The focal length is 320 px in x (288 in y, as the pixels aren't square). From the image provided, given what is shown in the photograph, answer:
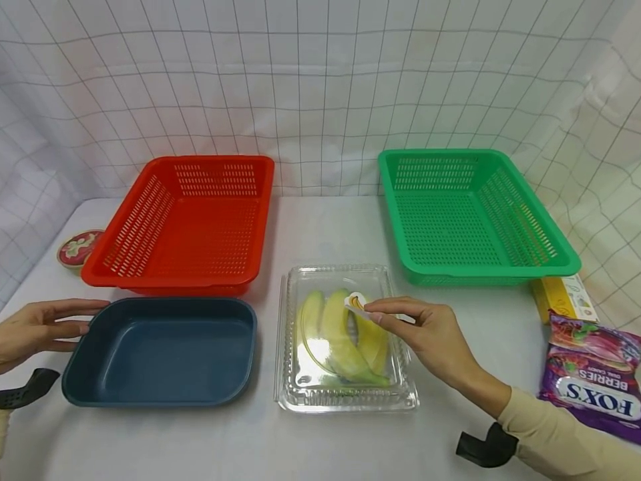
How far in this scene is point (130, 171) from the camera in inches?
26.60

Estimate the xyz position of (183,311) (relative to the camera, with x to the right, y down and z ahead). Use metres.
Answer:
(-0.206, 0.119, 0.474)

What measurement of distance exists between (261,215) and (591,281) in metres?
0.57

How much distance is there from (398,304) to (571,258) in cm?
30.7

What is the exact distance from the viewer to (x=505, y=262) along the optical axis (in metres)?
0.61

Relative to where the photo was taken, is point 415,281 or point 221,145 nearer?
point 415,281

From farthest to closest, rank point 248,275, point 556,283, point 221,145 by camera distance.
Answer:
point 221,145, point 556,283, point 248,275

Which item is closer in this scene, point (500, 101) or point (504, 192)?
point (500, 101)

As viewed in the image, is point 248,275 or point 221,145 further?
point 221,145

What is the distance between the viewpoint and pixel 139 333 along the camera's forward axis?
46.8 centimetres

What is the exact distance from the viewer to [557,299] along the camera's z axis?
20.65 inches

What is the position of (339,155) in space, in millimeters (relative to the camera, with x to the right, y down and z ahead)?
(40, -199, 680)

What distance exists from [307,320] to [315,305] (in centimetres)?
3.1

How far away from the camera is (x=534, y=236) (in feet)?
1.85

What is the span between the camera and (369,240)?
643mm

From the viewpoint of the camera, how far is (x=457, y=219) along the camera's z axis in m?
0.69

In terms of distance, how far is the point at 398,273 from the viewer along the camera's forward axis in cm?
60.0

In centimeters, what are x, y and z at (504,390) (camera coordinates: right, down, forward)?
(18.4, 16.6, 32.6)

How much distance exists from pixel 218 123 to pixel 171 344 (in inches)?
17.37

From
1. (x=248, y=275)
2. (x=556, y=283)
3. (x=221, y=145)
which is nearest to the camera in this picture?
(x=248, y=275)

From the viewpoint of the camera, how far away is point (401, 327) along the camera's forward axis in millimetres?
371

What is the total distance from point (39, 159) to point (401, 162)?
72.3 cm

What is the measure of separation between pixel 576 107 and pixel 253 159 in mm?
575
